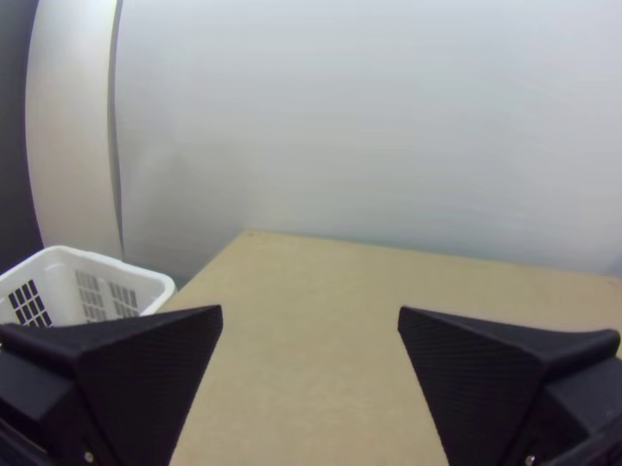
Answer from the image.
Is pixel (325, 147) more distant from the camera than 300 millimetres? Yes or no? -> yes
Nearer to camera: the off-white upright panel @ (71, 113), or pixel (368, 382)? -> pixel (368, 382)
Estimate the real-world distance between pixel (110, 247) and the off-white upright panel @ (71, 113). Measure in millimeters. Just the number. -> 436
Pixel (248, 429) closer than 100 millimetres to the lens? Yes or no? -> no
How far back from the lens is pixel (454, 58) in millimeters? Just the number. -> 448
